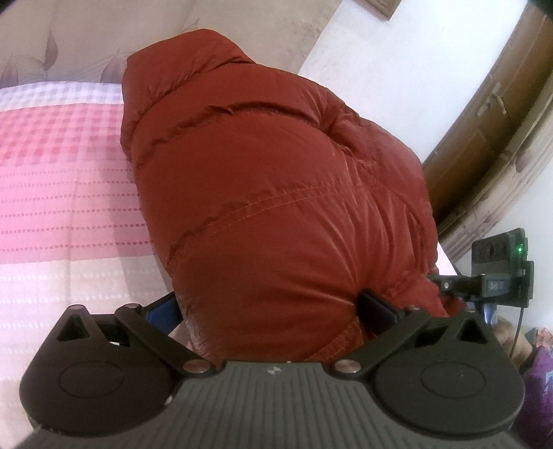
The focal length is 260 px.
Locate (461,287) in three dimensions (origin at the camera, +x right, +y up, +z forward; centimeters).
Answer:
(15.7, -4.7, 17.1)

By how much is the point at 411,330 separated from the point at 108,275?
19.0 cm

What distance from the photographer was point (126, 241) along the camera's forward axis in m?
0.185

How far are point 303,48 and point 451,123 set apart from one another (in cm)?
62.9

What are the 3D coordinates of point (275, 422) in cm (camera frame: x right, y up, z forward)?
(0.0, -4.0, 4.3)

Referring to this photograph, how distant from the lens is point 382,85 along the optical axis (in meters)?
0.519

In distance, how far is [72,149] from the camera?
0.700 feet

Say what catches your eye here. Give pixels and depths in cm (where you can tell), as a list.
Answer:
- wooden door [484, 138]: 79.2 cm
- pink bed cover [62, 180]: 18.4 cm
- rust-red quilted puffer jacket [277, 193]

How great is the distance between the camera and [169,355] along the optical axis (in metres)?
0.064

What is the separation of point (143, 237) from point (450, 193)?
1298mm

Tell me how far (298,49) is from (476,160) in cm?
102.8

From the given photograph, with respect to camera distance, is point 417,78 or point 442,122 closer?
point 417,78

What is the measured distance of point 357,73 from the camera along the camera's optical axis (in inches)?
18.87

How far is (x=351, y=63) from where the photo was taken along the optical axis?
0.454m

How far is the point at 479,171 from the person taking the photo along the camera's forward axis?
0.933m

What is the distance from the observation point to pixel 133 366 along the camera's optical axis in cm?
5.5

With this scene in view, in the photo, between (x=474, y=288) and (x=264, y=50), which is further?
(x=264, y=50)

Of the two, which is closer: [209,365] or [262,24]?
[209,365]
